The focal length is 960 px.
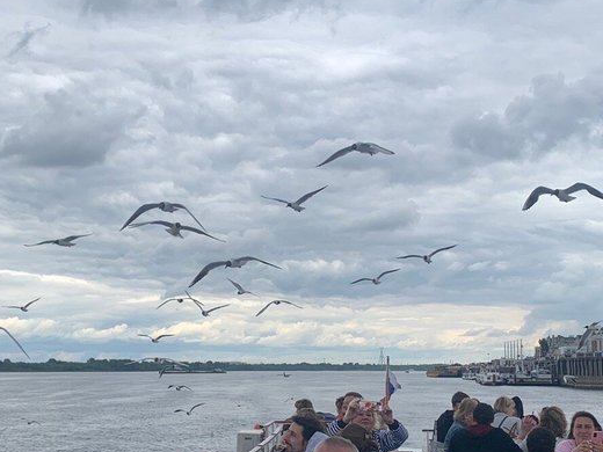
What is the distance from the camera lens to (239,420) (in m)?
66.4

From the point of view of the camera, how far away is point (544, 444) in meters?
7.43

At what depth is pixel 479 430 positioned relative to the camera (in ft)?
30.4

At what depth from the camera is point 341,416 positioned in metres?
9.80

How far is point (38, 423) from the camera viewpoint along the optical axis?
64.9 meters

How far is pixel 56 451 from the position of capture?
44530mm

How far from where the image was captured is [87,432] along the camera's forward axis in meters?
56.4

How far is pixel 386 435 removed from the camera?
10.2m
